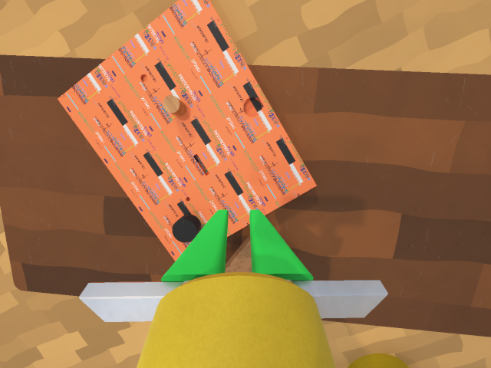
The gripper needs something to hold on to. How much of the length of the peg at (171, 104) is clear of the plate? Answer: Approx. 17 millimeters.
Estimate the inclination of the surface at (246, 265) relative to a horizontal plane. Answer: Approx. 0°.
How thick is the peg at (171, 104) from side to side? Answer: Approx. 16 millimeters.
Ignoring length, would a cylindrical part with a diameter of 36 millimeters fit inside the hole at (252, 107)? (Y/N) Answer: N.
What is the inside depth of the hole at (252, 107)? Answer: Approx. 6 millimeters.
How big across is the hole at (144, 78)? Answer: Approx. 7 millimeters.
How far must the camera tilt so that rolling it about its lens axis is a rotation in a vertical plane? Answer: Approx. 80°.
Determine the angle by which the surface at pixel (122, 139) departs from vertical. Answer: Approx. 90°.
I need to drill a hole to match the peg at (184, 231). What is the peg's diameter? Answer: Approx. 26 millimeters.
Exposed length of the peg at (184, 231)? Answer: Approx. 15 millimeters.
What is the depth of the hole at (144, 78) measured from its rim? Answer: Approx. 4 millimeters.
